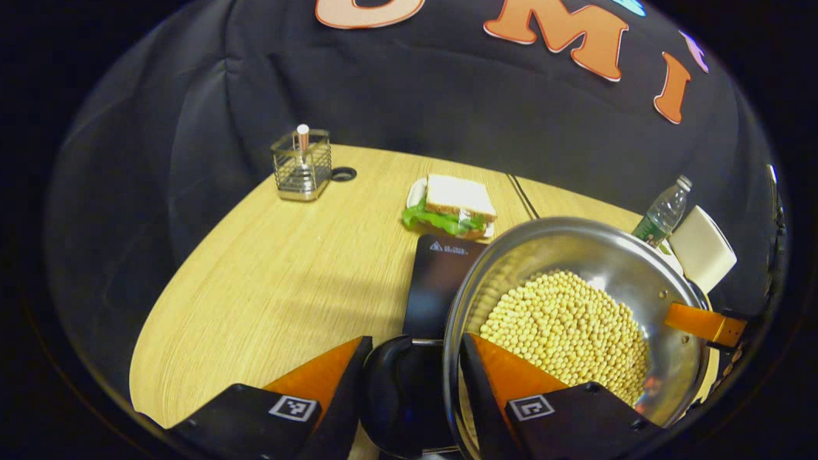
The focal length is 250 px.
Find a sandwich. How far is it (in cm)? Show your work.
Pixel: (454, 208)
Opposite edges: (419, 200), (495, 214)
Apparent size = √((495 - 419)² + (214 - 200)²) = 77 px
True size ≈ 11.5 cm
Distance = focal length × true size / apparent size = 250 × 11.5 / 77 = 37.3 cm
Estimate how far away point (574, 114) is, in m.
0.433
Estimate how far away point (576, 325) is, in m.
0.181
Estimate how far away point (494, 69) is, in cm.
40.1
